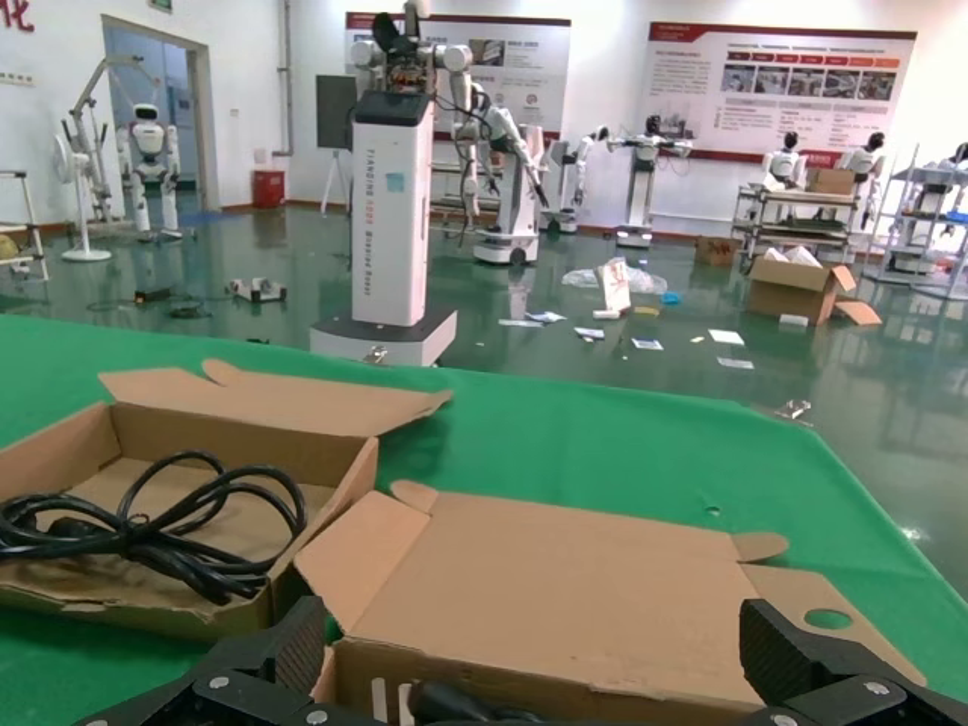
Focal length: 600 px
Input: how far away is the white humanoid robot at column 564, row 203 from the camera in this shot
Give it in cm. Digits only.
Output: 679.6
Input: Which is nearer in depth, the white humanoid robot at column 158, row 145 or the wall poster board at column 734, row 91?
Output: white humanoid robot
